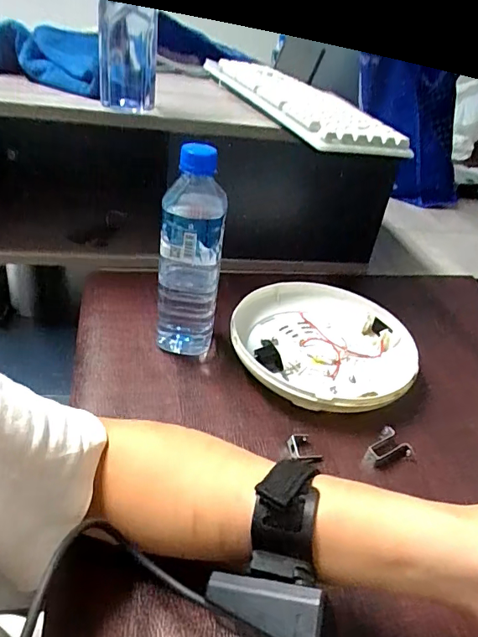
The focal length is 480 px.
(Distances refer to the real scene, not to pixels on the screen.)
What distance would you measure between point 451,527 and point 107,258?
1.673 feet

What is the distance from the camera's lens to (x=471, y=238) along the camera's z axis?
93.5cm

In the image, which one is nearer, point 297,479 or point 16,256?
point 297,479

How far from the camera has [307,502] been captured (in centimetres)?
27.2

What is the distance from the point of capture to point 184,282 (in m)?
0.477

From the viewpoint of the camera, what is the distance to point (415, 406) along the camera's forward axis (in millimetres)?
483

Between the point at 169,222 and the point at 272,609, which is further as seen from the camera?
the point at 169,222

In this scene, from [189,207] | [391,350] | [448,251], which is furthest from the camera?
[448,251]

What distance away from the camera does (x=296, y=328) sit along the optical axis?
571mm

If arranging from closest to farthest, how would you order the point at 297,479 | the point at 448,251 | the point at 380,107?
the point at 297,479, the point at 448,251, the point at 380,107

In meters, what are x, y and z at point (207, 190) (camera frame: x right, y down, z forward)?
(-0.031, -0.124, 0.462)

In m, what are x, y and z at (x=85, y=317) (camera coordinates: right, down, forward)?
(-0.178, -0.001, 0.554)

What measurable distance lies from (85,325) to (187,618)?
1.073 feet

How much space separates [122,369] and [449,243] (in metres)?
0.719

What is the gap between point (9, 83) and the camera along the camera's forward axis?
55.7 centimetres

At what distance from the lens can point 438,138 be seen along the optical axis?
113.9 cm

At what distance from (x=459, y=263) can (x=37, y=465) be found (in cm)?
84.9

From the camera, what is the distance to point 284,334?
0.563m

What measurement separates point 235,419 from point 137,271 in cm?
29.4

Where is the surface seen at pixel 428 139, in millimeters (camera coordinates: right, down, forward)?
(441, -418, 1109)

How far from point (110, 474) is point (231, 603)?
0.104 metres

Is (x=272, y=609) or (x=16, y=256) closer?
(x=272, y=609)

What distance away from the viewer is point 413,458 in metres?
0.452
